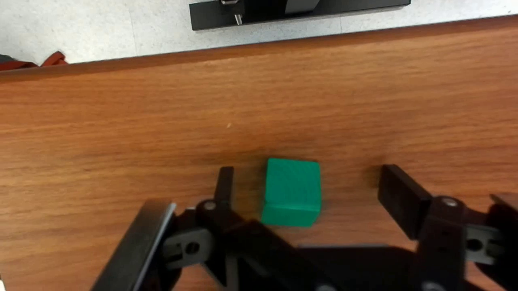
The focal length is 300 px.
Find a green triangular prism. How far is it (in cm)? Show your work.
Position in the image: (292, 190)
Opposite edges: (290, 226), (295, 160)
Size in the image = √((295 − 290)² + (226 − 160)²) = 66 px
Real size ≈ 3.5 cm
Depth = focal length × real size ÷ size in the image = 300 × 3.5 ÷ 66 = 15.9 cm
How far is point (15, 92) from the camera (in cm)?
16.3
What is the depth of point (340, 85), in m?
0.155
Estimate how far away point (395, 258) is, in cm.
9.1
